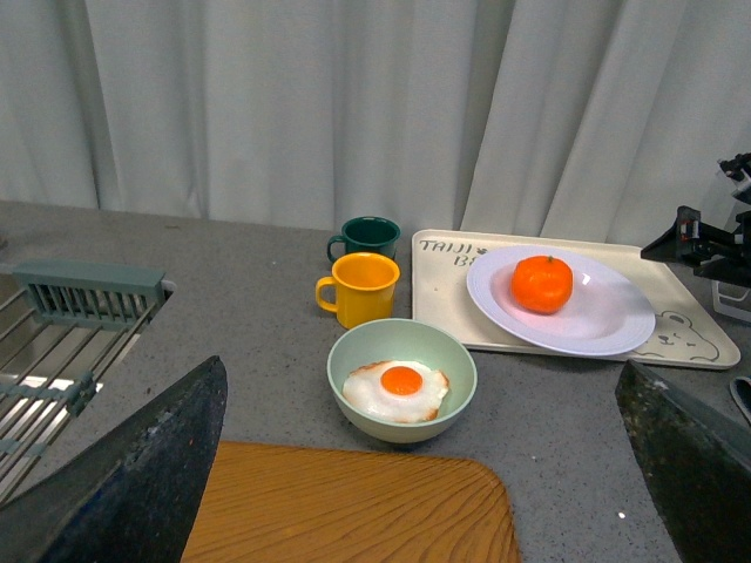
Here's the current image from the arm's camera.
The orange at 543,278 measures 71 mm across.
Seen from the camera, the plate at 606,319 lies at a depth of 587 mm.
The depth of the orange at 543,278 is 561 mm.
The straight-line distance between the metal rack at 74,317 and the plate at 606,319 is 710 mm.
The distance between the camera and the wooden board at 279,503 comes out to 352 mm.
